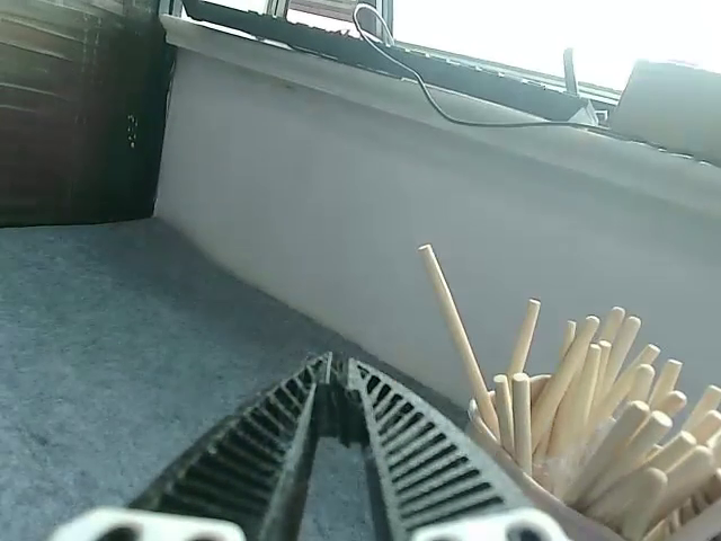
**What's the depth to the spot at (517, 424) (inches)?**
About 6.6 inches from the camera.

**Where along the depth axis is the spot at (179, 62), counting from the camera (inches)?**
24.5 inches from the camera.

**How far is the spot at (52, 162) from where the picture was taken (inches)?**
23.1 inches.

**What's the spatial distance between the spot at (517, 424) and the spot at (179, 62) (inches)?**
24.3 inches or so.

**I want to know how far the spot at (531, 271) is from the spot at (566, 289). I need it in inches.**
1.2 inches or so.

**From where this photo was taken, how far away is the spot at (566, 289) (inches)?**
It's about 16.5 inches away.

